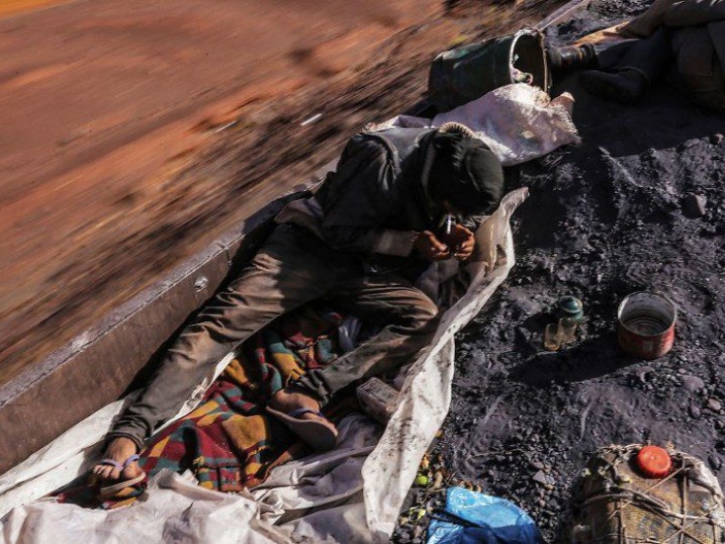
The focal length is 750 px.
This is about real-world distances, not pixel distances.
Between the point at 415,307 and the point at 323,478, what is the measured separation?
1.09m

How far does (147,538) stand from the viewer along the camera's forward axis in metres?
3.03

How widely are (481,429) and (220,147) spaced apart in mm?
3105

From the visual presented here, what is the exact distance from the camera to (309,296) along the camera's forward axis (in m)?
4.09

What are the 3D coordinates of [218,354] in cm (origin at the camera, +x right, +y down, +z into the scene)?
(-73, 42, 383)

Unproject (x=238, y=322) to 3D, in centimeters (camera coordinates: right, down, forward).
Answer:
(-64, 26, 389)

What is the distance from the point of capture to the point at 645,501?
100 inches

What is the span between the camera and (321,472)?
3.44 metres

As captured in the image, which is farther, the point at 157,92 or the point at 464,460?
the point at 157,92

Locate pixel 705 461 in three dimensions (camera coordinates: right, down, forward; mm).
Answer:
(1433, 791, 3132)

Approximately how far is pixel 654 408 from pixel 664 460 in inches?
31.5

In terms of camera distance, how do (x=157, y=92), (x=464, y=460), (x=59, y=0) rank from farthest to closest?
(x=59, y=0) → (x=157, y=92) → (x=464, y=460)

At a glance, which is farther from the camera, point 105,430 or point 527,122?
point 527,122

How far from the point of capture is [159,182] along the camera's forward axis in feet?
17.2

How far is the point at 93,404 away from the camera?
3.64 metres

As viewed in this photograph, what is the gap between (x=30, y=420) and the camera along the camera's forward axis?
3.35 m

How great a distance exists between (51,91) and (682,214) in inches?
190

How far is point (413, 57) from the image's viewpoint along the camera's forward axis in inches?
263

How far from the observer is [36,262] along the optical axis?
15.0 feet

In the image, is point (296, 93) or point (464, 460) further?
point (296, 93)

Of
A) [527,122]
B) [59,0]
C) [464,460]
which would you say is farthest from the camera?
[59,0]

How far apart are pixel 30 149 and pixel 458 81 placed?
309 cm

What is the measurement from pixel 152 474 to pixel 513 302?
2.04m
